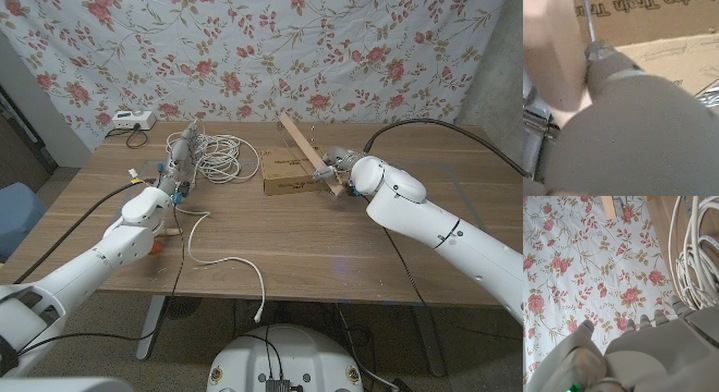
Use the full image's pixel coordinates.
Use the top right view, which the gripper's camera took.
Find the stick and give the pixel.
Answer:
(526,10)

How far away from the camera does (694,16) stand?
20.5 centimetres

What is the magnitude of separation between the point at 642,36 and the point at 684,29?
0.029 metres

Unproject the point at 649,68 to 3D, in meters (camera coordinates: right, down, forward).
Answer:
(0.020, -0.022, 0.226)

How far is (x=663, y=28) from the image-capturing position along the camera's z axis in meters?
0.195

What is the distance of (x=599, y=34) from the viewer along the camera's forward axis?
0.586 ft

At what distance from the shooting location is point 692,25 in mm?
202

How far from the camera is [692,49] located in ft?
0.720

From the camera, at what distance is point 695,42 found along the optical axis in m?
0.209

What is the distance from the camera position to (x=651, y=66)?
0.733 ft

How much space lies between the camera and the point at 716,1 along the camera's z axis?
21.5 cm

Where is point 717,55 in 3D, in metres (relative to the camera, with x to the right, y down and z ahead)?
(0.070, -0.030, 0.241)
